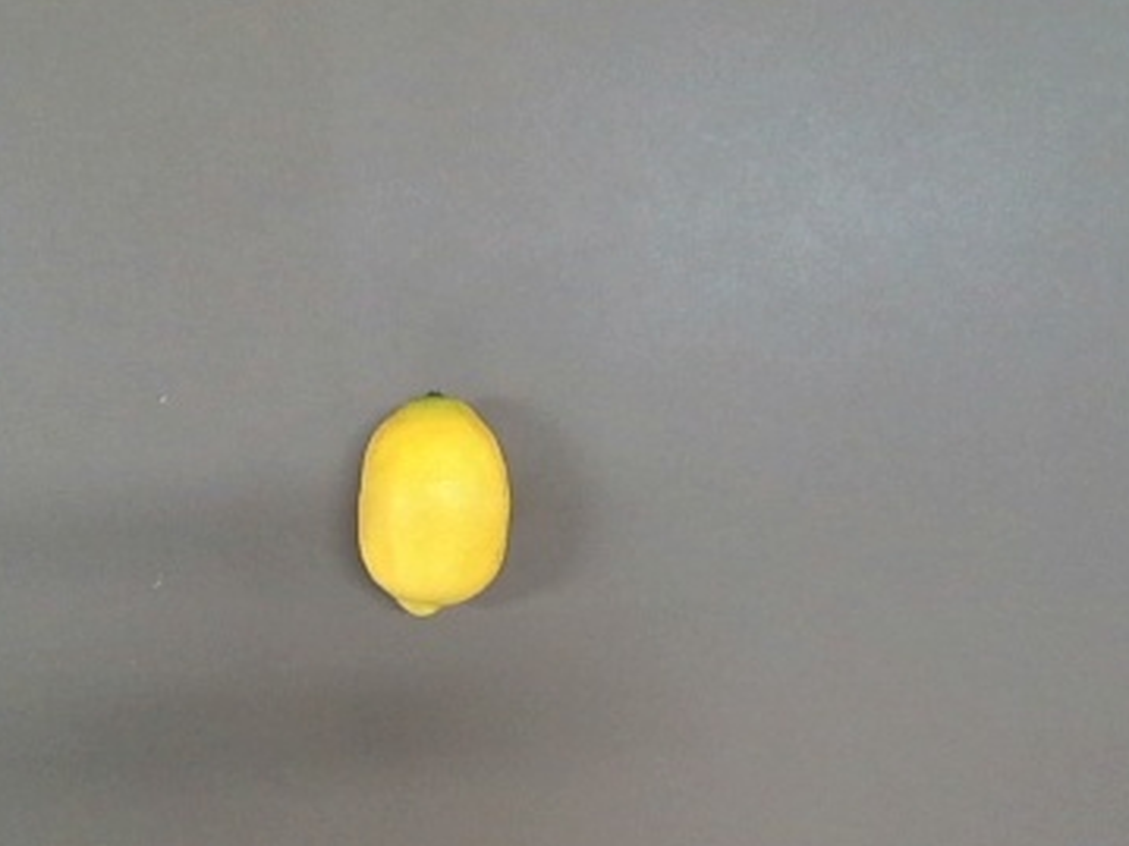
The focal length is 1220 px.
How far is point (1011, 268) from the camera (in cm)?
51.1
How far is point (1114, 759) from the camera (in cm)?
55.2
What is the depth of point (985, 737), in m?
0.551
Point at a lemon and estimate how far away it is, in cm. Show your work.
Location: (438, 482)
Opposite edges: (433, 394), (433, 611)
Size in pixels = 611 - 394 = 217 px
Real size ~ 8.8 cm
Depth = focal length * real size / size in pixels = 1220 * 8.8 / 217 = 49.5 cm
